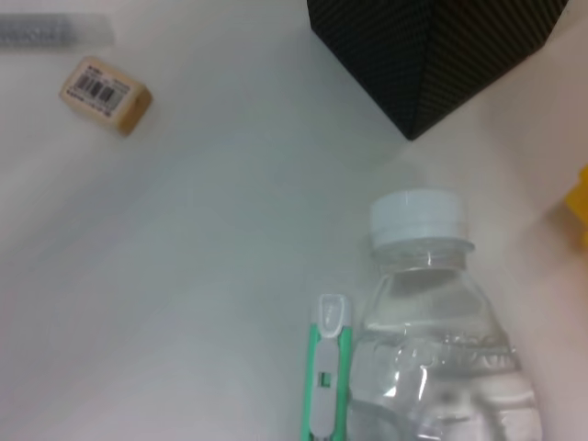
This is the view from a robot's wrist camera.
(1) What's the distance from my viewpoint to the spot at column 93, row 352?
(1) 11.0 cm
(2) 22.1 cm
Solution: (2)
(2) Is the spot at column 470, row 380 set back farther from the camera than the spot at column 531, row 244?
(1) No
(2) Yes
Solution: (1)
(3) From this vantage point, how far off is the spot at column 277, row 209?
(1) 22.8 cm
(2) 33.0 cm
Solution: (1)
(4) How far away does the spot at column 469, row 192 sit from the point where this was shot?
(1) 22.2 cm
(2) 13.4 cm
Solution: (1)
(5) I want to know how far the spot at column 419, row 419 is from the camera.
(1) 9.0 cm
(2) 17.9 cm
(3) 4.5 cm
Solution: (2)
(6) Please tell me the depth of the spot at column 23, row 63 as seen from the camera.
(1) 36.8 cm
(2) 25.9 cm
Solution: (2)
